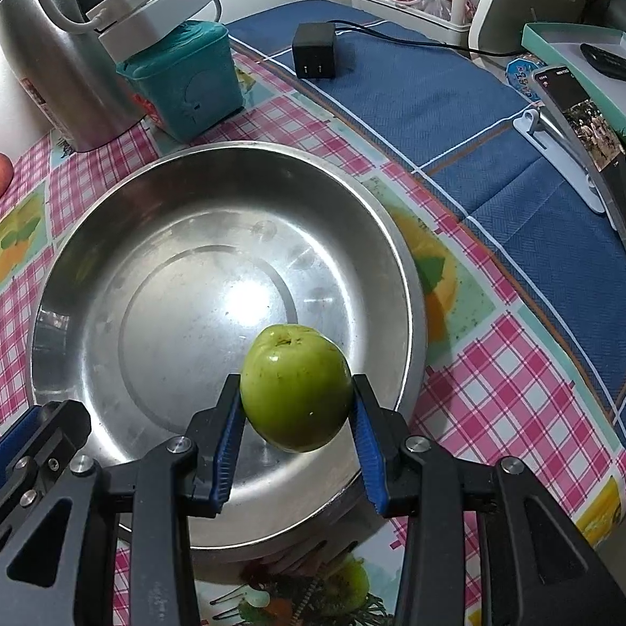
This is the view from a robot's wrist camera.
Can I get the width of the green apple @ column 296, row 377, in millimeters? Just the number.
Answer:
35
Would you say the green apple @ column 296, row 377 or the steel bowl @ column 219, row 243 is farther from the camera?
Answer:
steel bowl
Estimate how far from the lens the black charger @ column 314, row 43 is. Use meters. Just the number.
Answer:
0.220
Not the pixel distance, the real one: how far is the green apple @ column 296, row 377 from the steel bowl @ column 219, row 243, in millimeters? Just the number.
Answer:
131
